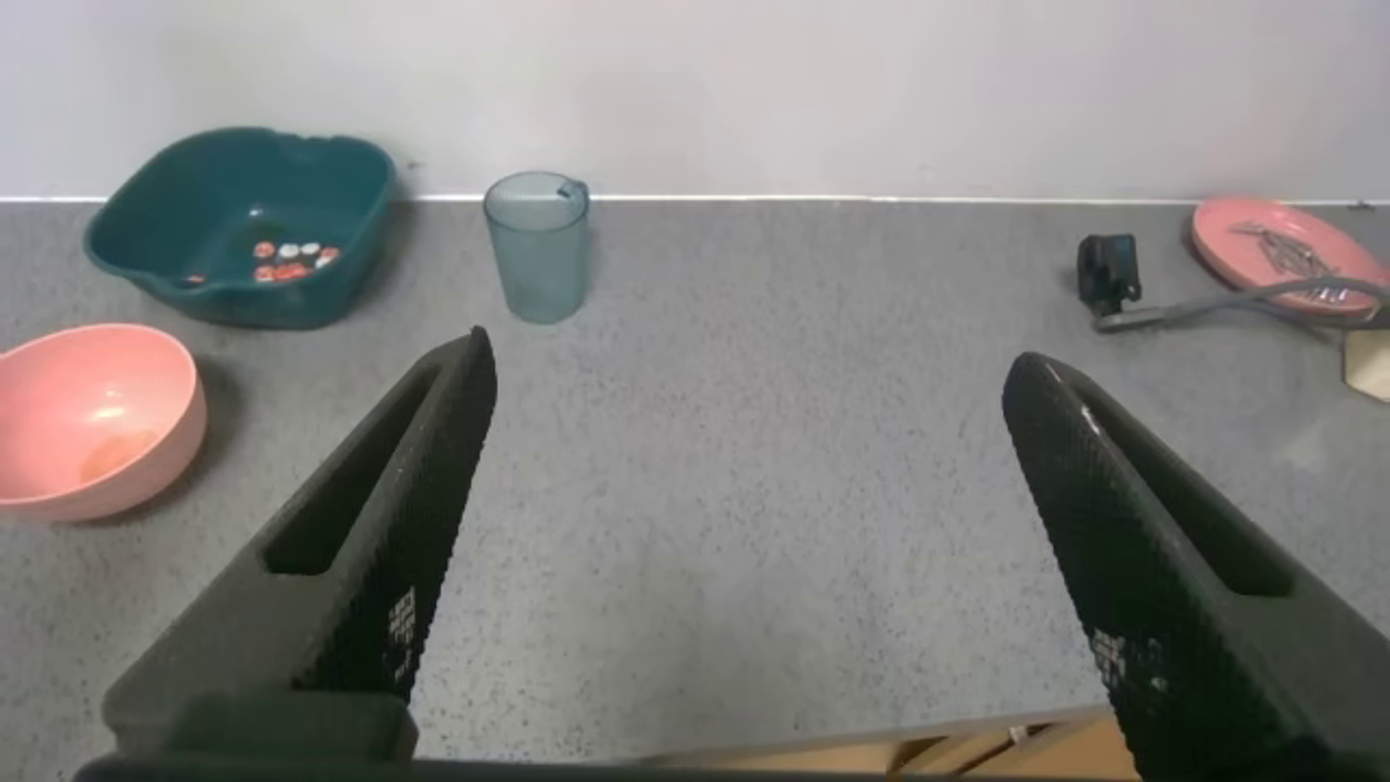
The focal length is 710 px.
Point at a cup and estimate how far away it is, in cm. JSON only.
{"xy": [535, 246], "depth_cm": 55.9}
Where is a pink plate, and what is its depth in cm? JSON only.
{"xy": [1282, 240], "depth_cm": 80.5}
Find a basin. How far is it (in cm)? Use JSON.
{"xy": [153, 207], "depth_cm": 59.7}
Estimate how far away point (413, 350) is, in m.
0.606
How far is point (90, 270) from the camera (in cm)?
63.2
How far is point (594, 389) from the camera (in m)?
0.596
